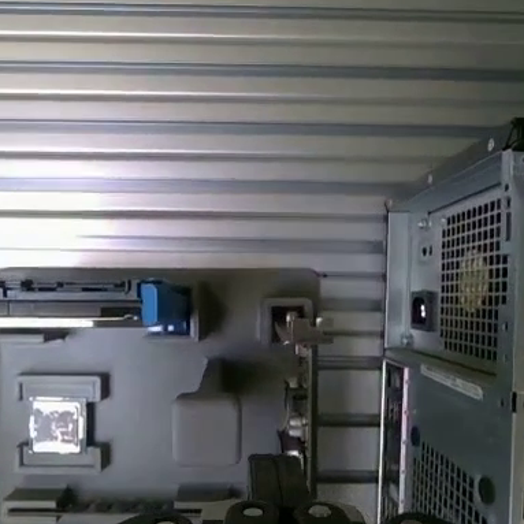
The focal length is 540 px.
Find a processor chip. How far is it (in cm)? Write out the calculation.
Pixel: (58, 423)
Edges: (58, 398), (58, 453)
Span in the image = 453 − 398 = 55 px
Real span ≈ 3.5 cm
Distance = focal length × real span / span in the image = 540 × 3.5 / 55 = 34.4 cm
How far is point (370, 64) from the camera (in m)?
0.362
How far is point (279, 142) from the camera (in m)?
0.363
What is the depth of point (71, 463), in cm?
35.3
